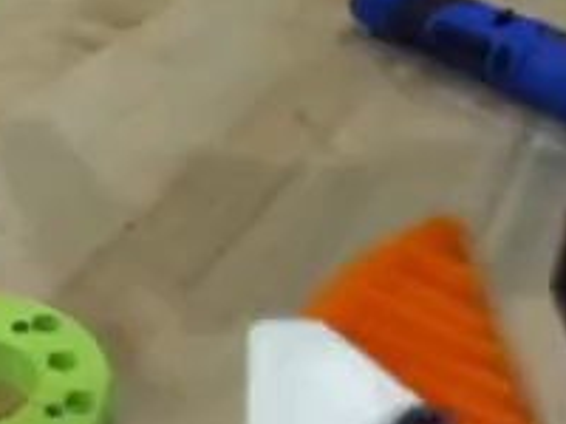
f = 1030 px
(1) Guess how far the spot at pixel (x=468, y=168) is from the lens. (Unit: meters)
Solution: I'd estimate 0.516 m.
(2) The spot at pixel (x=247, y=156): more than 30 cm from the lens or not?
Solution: yes
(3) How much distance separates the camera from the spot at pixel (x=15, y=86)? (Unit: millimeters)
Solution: It's 512 mm away.
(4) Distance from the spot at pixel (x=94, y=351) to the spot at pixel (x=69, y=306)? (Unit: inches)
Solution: The distance is about 1.9 in.
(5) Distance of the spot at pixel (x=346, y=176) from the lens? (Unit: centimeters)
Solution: That's 49.4 cm.
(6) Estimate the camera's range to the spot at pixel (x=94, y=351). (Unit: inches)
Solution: About 13.7 in from the camera.
